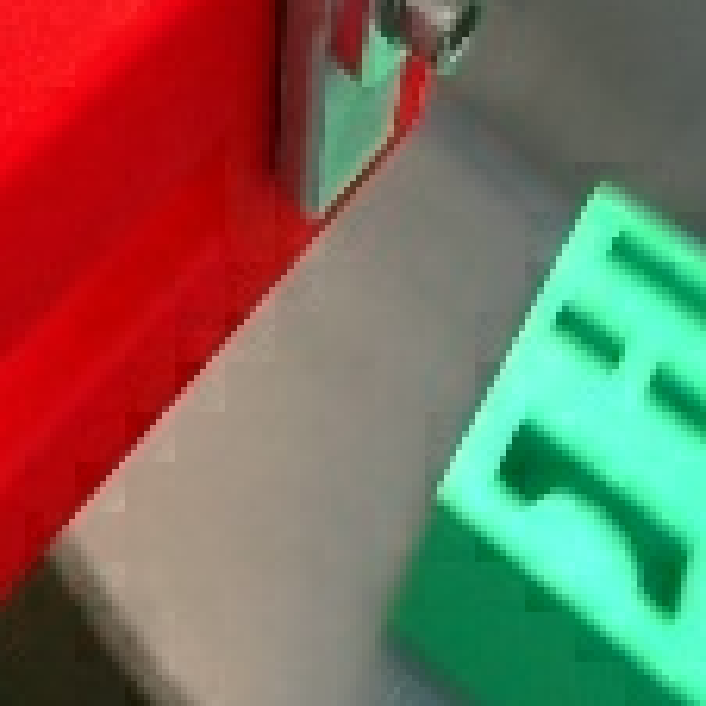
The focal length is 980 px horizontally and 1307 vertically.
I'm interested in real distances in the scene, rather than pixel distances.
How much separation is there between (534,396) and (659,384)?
77 millimetres

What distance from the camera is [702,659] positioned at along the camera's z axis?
0.309m

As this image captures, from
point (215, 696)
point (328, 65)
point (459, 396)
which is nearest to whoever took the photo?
point (328, 65)

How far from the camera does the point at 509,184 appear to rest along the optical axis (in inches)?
22.91

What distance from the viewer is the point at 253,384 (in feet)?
1.274

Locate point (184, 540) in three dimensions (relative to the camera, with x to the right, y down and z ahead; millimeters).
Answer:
(-57, 47, 326)

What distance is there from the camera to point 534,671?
1.043 ft

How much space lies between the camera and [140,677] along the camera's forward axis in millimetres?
218

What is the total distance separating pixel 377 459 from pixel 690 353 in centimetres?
13.6

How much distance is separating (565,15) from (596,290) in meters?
0.197

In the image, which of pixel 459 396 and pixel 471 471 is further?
pixel 459 396

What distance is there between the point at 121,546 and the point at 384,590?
0.305 feet

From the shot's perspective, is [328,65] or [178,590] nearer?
[328,65]

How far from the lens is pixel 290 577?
336 millimetres

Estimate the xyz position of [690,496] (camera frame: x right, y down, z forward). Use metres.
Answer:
(0.115, 0.036, 0.360)

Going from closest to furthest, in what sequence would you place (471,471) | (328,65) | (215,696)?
1. (328,65)
2. (215,696)
3. (471,471)

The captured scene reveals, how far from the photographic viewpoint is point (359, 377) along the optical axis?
0.418 meters

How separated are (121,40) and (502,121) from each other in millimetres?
522

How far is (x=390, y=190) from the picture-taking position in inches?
20.78

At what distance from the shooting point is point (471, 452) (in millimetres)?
329

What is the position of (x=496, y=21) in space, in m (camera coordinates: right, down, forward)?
(0.085, -0.151, 0.598)

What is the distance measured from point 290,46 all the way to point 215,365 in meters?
0.271

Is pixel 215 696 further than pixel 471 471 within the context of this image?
No
